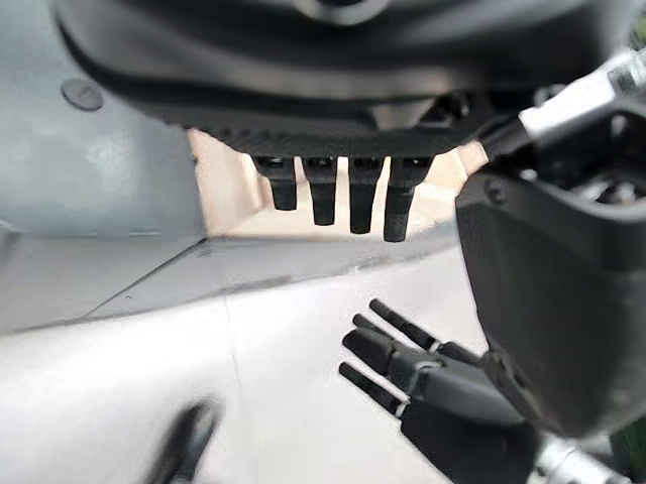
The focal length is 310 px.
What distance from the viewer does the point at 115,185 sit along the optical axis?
225mm

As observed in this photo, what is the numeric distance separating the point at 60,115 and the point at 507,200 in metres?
0.28

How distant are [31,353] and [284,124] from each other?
2.018ft

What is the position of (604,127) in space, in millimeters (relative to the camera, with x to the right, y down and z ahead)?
(53, -24, 61)

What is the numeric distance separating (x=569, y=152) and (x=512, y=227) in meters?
0.02

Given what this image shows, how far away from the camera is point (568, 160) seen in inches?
2.51

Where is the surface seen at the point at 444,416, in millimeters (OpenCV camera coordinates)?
(72, 112, 204)

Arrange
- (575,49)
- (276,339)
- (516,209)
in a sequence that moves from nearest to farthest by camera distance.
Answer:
1. (575,49)
2. (516,209)
3. (276,339)

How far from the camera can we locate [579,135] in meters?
0.06

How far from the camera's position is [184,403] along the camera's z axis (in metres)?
0.58

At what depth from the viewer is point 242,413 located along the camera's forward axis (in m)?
0.66

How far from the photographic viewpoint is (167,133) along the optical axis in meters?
0.26

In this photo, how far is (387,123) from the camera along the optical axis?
0.06m

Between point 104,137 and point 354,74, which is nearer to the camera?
point 354,74

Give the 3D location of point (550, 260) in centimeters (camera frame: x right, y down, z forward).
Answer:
(4.7, 0.2, 6.8)

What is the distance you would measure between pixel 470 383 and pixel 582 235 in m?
0.17

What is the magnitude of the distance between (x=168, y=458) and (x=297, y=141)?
25.43 inches

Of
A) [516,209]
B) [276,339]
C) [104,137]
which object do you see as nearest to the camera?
[516,209]

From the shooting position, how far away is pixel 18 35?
20.1 cm

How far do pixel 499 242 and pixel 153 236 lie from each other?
1.023ft

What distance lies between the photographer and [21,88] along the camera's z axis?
19.5cm

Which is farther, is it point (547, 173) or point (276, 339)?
point (276, 339)

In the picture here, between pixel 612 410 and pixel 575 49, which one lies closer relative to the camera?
pixel 575 49
